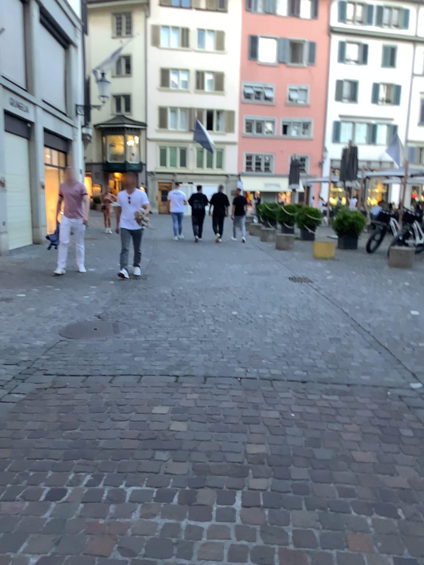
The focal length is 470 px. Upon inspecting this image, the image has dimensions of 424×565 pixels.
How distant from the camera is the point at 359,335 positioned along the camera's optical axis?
177 inches

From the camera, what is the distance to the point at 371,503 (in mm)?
1998

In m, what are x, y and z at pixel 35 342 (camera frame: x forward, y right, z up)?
(4.27, -1.61, -0.60)

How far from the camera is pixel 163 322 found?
192 inches

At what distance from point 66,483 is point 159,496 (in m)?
0.45

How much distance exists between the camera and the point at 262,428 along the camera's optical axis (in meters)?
2.64

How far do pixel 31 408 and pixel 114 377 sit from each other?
65cm

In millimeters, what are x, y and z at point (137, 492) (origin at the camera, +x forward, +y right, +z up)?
(2053, -327, -951)

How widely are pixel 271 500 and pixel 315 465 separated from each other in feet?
1.20

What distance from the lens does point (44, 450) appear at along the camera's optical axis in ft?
7.97

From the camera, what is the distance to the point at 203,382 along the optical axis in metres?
3.33

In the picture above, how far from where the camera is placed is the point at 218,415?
9.19 feet

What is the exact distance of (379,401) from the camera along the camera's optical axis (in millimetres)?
3020

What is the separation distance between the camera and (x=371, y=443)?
98.0 inches

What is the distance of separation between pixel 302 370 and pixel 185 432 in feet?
4.28

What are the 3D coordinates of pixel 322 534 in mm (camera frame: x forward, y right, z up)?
(1811, 432, -1002)
